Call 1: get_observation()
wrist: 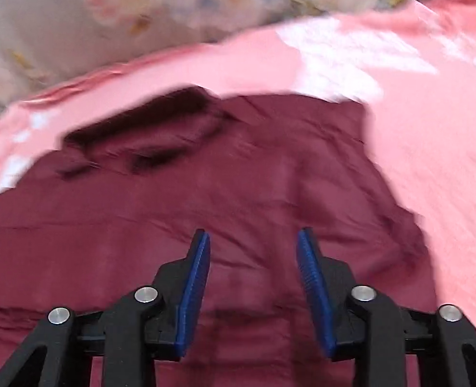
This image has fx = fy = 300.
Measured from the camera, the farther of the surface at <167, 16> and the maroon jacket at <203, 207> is the surface at <167, 16>.
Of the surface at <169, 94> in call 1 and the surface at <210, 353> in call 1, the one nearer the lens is the surface at <210, 353> in call 1.
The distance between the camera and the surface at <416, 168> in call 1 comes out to 0.217m.
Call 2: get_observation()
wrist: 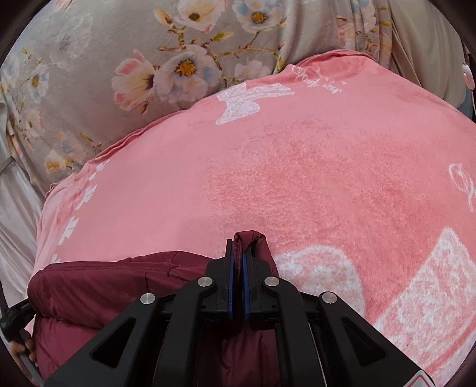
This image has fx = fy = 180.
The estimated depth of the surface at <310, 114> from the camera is 0.281m.
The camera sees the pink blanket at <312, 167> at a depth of 0.192m.
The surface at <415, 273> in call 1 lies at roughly 0.145m from the camera.
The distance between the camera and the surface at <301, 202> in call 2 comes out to 0.166m.
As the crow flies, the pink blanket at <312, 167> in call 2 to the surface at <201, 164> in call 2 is 0.175m.
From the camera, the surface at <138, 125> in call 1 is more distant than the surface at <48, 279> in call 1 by 0.132m.
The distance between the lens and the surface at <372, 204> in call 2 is 0.131m.
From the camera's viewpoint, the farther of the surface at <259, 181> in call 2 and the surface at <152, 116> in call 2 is the surface at <152, 116> in call 2.
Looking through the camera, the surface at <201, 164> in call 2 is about 0.290m away.
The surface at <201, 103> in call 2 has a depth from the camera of 0.558m.
